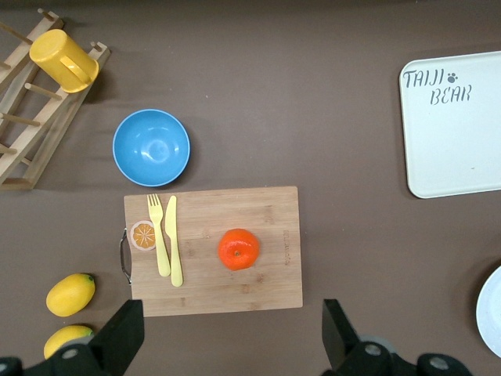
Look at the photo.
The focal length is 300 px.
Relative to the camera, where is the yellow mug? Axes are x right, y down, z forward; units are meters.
(-0.293, -0.208, 0.446)
